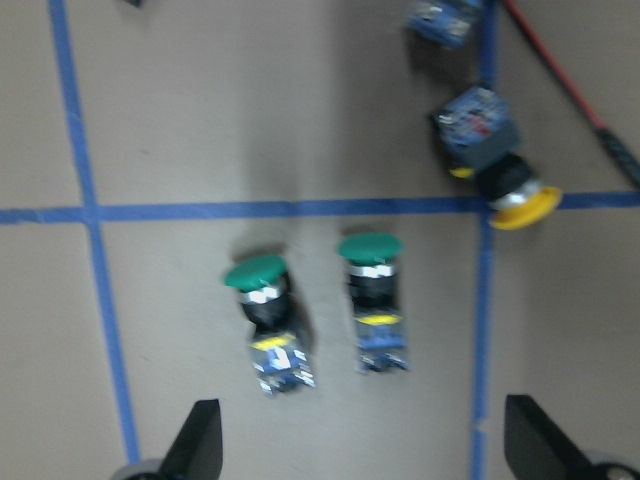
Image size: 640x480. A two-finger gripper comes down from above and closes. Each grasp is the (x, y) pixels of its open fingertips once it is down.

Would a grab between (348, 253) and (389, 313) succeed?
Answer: No

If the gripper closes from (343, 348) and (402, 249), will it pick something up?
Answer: No

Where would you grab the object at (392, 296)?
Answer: [[331, 301], [412, 291]]

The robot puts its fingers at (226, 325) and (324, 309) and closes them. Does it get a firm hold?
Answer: Yes

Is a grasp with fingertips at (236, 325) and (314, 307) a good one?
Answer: Yes

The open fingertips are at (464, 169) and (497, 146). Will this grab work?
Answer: No

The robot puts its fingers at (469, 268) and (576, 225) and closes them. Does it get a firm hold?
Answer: No

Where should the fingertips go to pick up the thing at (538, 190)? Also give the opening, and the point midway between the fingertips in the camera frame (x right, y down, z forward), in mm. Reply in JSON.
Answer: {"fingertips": [[437, 188], [526, 125]], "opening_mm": 61, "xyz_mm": [92, -49, 271]}

